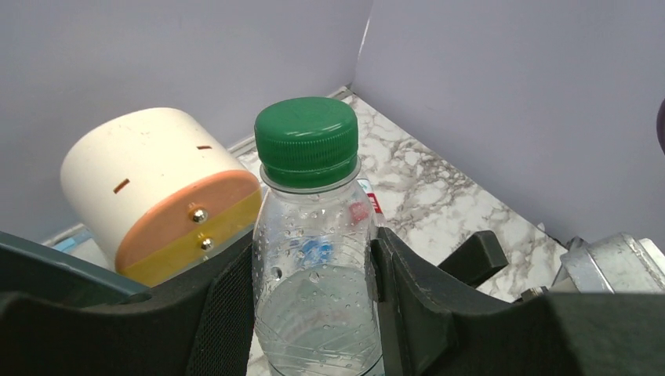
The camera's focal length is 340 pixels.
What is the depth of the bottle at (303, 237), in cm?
12.3
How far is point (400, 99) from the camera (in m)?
0.979
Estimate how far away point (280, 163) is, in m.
0.102
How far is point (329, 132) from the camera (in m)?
0.098
